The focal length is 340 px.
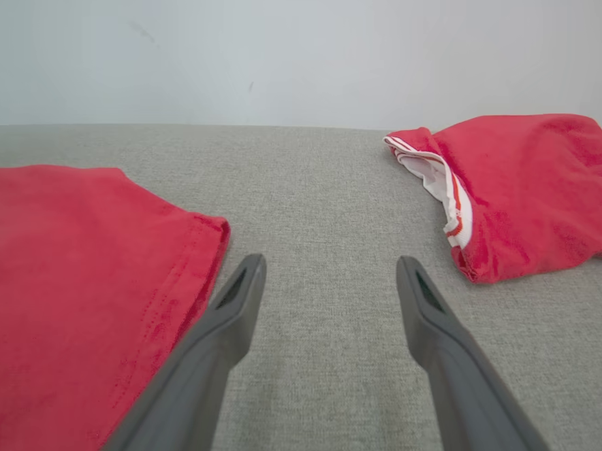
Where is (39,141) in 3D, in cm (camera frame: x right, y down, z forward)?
(-26.5, -8.5, 36.2)

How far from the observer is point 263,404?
138 millimetres

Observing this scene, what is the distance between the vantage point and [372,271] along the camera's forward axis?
0.193 meters

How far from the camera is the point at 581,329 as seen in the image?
15.9cm

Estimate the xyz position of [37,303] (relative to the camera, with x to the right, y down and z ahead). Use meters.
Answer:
(-0.118, 0.035, 0.156)

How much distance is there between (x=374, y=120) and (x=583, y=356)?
524mm

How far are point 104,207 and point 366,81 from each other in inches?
19.43

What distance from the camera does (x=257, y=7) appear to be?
530 millimetres

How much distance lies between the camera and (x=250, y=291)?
91 mm

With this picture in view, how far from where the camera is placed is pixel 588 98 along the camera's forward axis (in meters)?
0.546

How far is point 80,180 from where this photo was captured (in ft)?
0.685

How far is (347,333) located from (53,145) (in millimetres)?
351

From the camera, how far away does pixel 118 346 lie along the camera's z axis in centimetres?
14.7

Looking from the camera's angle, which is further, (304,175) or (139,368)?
(304,175)

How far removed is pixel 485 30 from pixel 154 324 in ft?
2.026

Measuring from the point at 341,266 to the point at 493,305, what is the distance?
0.288 ft

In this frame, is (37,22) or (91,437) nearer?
(91,437)

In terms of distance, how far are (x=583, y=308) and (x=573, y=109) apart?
570 millimetres

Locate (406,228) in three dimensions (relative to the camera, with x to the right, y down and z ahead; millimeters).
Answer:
(71, 2, 223)

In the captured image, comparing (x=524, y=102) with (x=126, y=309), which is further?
(x=524, y=102)

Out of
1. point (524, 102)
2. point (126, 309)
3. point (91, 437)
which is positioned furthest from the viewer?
point (524, 102)

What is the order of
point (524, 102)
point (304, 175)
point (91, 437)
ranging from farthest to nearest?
point (524, 102) → point (304, 175) → point (91, 437)

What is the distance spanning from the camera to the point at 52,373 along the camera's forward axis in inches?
5.44
